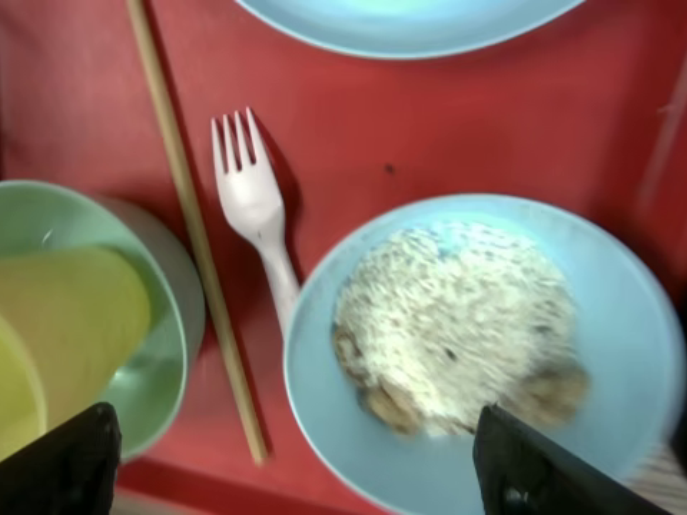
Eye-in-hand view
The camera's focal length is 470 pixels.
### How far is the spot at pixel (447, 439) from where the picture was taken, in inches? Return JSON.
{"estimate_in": 8.3}

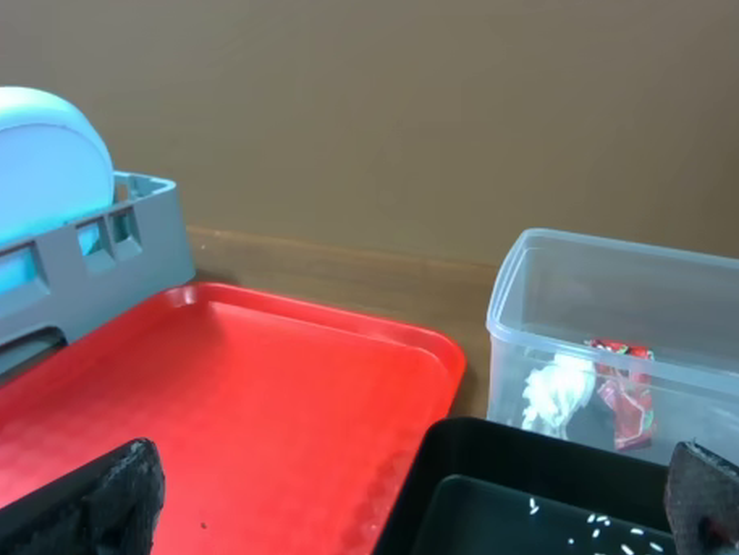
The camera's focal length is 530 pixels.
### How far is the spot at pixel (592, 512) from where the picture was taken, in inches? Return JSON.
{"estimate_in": 11.9}

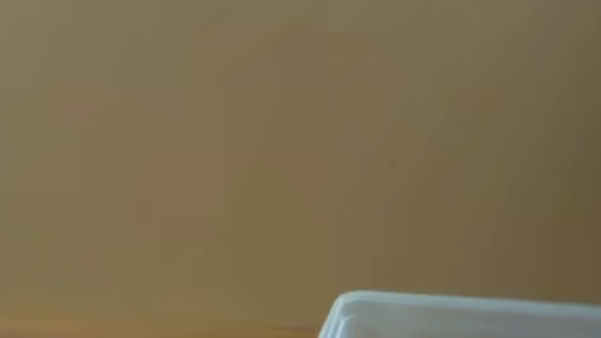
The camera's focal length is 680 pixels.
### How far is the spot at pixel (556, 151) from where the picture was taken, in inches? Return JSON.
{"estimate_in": 23.9}

